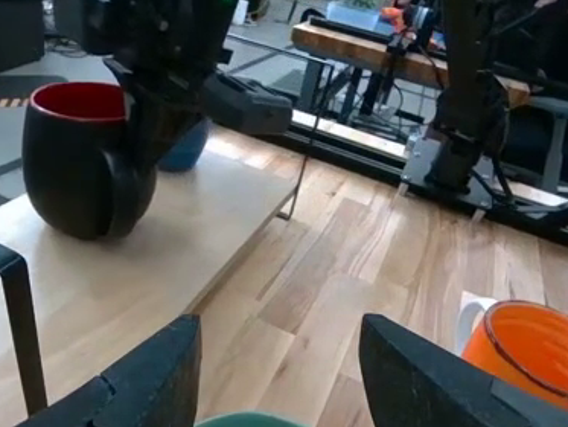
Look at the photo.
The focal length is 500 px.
If you scanned the image starting at its right edge, which would you reach last, the orange mug at (529, 343) or the dark mug at (89, 185)?
Answer: the dark mug
Which side of centre, right or left, is the only one the orange mug at (529, 343) is absent from?
Answer: left
